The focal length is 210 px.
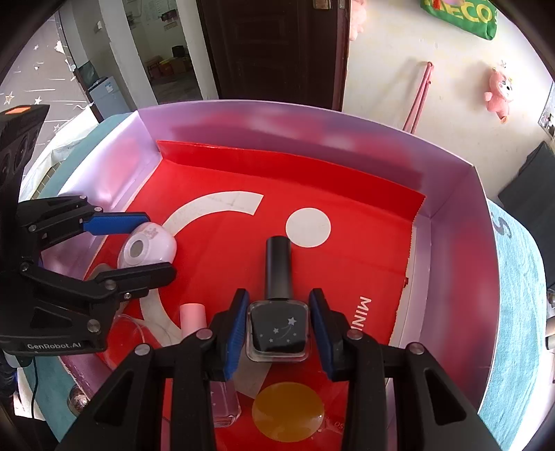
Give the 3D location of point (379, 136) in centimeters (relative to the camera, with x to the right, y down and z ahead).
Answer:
(6.3, -6.4, 10.9)

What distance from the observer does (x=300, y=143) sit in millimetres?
137

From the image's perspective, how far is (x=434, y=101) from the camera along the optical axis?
0.607 metres

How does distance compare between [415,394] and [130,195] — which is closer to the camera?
[415,394]

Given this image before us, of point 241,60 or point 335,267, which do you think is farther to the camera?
point 241,60

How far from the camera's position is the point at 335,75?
54.5 centimetres

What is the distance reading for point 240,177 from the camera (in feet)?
0.564

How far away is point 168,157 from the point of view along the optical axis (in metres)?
0.192

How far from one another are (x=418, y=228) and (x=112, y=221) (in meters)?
0.235

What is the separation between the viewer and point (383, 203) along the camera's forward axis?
138mm

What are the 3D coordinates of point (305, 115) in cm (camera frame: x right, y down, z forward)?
(1.8, -8.0, 11.9)

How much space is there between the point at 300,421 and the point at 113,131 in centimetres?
27.5

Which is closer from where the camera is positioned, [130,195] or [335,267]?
[335,267]

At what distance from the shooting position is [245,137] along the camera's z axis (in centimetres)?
15.0

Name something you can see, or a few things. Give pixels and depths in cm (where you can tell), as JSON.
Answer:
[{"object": "clear-pink bottle", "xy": [225, 404]}, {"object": "dark polish bottle", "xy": [279, 326], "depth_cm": 9.8}]

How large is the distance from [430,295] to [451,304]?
0.028 metres

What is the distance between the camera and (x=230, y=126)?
0.146 m

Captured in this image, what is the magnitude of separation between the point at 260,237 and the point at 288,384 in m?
0.097
